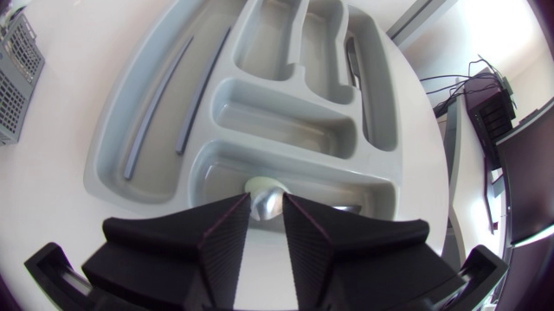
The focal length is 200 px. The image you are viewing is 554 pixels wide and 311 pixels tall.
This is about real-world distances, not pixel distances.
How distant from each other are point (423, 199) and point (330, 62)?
25.2cm

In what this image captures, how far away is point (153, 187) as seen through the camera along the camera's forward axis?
0.14 meters

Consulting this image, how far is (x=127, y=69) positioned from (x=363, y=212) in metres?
0.26

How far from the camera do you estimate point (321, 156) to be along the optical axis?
0.15m

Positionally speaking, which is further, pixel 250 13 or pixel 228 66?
pixel 250 13

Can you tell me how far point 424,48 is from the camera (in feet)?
1.72

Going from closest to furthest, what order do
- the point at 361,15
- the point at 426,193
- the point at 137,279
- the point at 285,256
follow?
the point at 137,279
the point at 285,256
the point at 426,193
the point at 361,15

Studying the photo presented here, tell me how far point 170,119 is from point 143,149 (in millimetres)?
38

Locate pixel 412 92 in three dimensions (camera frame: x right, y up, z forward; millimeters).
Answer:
(292, 110, 313)

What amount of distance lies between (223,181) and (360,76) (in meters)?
0.23

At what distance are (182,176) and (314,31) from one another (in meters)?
0.28

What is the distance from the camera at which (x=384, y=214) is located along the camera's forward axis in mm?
167

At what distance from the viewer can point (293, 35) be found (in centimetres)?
21.5

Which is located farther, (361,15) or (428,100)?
(428,100)

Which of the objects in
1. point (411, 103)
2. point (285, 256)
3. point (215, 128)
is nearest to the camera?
point (215, 128)

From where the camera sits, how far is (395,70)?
0.32 meters

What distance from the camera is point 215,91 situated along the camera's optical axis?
139 millimetres

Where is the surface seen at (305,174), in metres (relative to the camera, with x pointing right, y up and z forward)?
(0.031, -0.024, 0.165)

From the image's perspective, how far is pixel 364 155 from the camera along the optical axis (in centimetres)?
16.3

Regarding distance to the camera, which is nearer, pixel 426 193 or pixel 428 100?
pixel 426 193

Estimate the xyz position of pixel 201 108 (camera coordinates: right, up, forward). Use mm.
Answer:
(-48, 27, 133)

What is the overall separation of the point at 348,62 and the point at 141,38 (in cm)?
27.0

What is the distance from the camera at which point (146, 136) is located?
156mm
